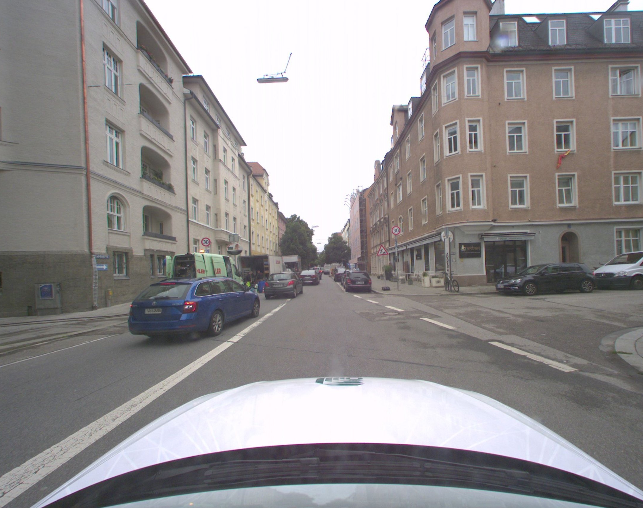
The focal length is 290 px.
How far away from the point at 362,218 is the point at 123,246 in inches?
1882

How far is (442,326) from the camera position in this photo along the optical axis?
711 cm

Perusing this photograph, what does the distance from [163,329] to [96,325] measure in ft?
19.9

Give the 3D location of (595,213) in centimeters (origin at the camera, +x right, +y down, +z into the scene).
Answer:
(1719, -251, 1730)

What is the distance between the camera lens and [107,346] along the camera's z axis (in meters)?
6.42

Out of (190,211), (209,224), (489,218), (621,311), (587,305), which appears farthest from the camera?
(209,224)

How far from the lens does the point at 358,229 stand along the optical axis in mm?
56784

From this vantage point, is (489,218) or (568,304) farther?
(489,218)

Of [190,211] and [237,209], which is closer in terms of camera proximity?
[190,211]

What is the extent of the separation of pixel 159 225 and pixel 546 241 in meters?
26.7

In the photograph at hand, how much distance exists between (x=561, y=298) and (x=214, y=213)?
2893 cm

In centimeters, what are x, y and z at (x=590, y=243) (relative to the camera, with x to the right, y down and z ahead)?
(1682, -67, 1721)

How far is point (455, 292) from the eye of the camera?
14787 mm

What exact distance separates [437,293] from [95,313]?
1658 centimetres

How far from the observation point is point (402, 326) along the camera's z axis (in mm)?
7350

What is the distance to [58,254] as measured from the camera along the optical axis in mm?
13769

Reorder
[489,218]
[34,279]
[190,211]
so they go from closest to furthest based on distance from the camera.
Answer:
1. [34,279]
2. [489,218]
3. [190,211]

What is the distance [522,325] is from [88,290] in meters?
17.6

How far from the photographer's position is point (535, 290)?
12.4 metres

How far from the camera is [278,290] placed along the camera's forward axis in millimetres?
15505

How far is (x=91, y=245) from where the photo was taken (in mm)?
14570

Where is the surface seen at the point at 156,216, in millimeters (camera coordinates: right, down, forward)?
(-12094, -2704, 22043)

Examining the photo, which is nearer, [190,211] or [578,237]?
[578,237]
